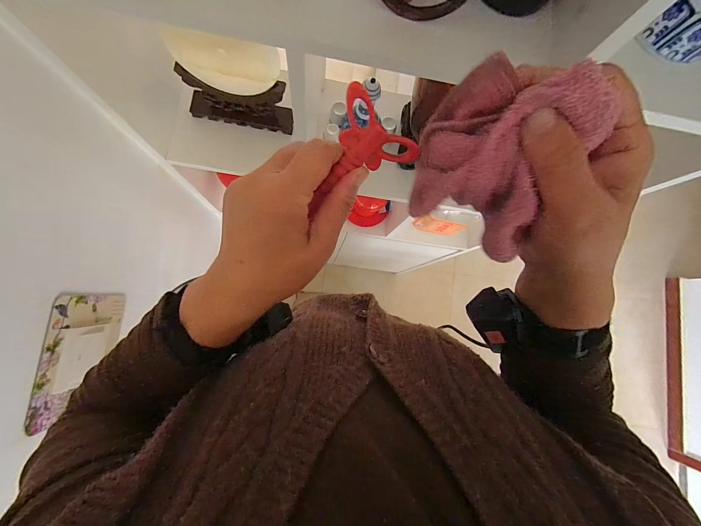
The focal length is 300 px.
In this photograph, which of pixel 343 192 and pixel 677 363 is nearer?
pixel 343 192

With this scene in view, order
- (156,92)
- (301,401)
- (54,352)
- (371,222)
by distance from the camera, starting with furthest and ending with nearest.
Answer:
1. (371,222)
2. (156,92)
3. (54,352)
4. (301,401)

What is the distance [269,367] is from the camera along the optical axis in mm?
218

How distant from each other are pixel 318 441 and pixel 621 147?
22.3 centimetres

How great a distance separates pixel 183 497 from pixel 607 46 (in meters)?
0.399

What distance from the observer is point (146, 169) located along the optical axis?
1.745 ft

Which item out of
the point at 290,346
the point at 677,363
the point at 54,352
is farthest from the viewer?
the point at 677,363

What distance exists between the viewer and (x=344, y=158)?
7.91 inches

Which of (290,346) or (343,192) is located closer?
(343,192)

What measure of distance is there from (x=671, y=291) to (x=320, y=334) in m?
2.753

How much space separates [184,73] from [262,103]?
124 mm

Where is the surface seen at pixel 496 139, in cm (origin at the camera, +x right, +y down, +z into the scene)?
(7.4, -6.2, 15.2)

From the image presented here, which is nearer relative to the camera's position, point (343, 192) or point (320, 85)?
point (343, 192)

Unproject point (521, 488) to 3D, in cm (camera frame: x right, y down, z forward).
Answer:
(8.7, 11.5, 15.4)

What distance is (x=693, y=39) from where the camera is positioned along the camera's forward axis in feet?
0.901

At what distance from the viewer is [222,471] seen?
0.495ft

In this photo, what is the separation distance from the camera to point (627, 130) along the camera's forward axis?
151 millimetres

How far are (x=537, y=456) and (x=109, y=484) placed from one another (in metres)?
0.225

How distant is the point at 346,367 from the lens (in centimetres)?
22.2

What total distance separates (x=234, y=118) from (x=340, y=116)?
20.5 centimetres

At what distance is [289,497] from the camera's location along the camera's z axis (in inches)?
5.58

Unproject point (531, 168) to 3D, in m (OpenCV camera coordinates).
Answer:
(0.093, -0.048, 0.154)

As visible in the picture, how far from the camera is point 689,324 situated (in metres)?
1.944
